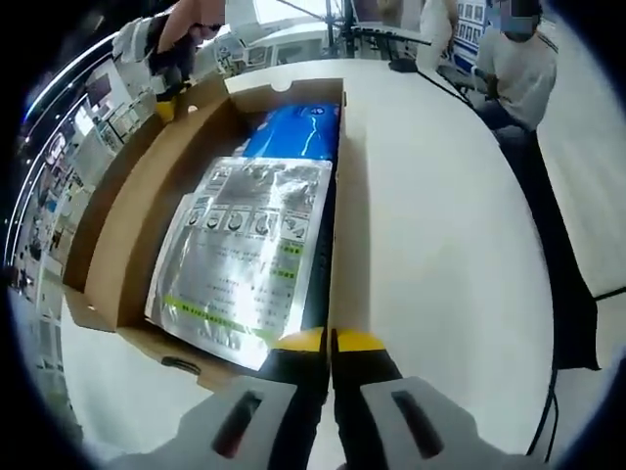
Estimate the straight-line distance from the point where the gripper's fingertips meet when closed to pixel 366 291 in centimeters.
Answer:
6.2

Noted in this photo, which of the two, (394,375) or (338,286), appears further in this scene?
(338,286)

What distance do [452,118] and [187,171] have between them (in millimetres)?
422

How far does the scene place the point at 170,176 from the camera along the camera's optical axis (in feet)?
0.468

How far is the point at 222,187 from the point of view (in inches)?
6.03

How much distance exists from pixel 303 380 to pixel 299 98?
267mm

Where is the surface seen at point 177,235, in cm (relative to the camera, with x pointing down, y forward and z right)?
(-0.2, 13.6, -11.9)

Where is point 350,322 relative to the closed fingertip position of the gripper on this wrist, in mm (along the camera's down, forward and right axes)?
(20, 38, 24)

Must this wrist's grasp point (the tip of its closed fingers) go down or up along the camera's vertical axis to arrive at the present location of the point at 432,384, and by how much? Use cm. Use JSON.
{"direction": "down", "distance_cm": 7.6}

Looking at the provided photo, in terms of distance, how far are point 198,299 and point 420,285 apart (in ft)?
0.587

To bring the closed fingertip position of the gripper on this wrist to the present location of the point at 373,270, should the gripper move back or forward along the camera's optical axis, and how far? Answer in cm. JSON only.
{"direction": "forward", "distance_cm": 5.6}

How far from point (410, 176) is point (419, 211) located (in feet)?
0.163

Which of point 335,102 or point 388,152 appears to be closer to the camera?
point 335,102

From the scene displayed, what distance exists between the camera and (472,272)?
166 millimetres

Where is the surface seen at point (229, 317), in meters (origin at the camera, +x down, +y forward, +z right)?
(0.049, 0.110, -0.058)

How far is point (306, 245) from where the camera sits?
5.06 inches

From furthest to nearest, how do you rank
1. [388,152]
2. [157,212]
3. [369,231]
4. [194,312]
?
[388,152]
[369,231]
[157,212]
[194,312]

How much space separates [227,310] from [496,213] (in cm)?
29.6

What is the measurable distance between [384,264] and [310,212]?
0.088 metres

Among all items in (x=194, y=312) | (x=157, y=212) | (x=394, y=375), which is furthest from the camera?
(x=157, y=212)

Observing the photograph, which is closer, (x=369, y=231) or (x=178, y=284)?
(x=178, y=284)

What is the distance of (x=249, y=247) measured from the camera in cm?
12.9

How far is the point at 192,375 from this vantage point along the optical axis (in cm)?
14.5

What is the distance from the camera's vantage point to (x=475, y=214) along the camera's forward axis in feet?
0.635

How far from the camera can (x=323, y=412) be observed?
0.419ft

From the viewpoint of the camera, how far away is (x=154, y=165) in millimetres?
152

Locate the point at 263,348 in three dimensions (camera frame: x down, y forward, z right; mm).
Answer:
(63, 103, -35)
